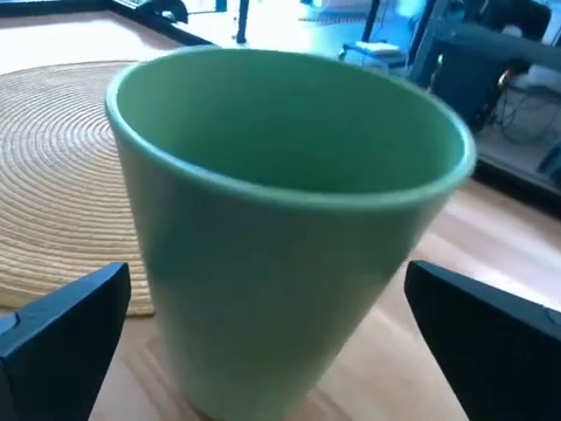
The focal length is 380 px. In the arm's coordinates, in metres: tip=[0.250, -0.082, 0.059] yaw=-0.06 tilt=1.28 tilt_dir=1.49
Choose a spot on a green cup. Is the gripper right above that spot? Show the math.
Green cup: pixel (284, 211)
Where the gripper would land: (254, 402)
Error right in the picture ≈ -0.005 m, after correcting for the viewing angle (in raw pixels, the point is right of the landing spot)
Error up in the picture ≈ -0.026 m, after correcting for the viewing angle (in raw pixels, the point is above the landing spot)
Picture right, in the arm's axes = (cos(yaw), sin(yaw)) = (cos(-0.06), sin(-0.06)) = (0.998, -0.060)
Picture up, in the arm's axes = (-sin(yaw), cos(yaw)) = (0.060, 0.998)
Move = error right × picture right + error up × picture up = -0.005 × (0.998, -0.060) + (-0.026) × (0.060, 0.998) = (-0.007, -0.026) m
Target = tip + move = (0.250, -0.082) + (-0.007, -0.026) = (0.243, -0.108) m
Distance to move = √((-0.007)² + (-0.026)²) = 0.027 m
Lined up (within 0.02 m)? 0.027 ≥ 0.02, so no
